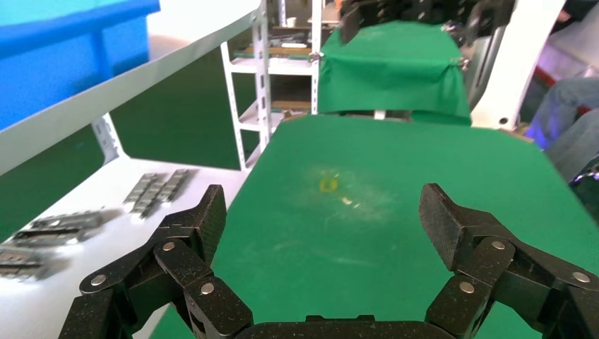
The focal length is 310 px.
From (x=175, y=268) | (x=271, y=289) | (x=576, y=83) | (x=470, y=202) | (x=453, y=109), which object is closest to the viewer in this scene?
(x=175, y=268)

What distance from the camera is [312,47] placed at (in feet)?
4.584

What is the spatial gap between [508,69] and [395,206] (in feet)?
5.136

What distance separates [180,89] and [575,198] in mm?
3088

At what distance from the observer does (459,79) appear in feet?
3.830

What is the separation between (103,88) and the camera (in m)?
0.242

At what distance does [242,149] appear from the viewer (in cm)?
179.1

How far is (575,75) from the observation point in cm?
274.5

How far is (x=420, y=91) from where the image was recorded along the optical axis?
4.131 feet

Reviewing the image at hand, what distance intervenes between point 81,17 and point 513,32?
74.20 inches

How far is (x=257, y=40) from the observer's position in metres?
0.583

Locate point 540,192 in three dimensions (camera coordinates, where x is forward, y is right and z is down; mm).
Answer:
(543, 427, 34)

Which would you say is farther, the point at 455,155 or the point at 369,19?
the point at 455,155

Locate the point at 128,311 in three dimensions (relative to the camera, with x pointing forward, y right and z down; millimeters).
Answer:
(96, -54, 44)

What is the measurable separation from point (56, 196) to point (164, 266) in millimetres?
2145

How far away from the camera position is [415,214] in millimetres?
497

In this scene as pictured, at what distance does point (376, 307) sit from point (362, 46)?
1.226 m

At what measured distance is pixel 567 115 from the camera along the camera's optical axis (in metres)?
2.023

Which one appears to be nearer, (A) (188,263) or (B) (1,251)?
(A) (188,263)

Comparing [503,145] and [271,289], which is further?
[503,145]

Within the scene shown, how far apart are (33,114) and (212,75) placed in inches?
130.89

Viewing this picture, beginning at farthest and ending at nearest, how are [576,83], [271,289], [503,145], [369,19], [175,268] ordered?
[576,83] > [503,145] > [271,289] > [369,19] > [175,268]

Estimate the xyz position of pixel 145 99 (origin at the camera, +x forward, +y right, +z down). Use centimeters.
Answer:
(281.1, -142.0, -68.2)
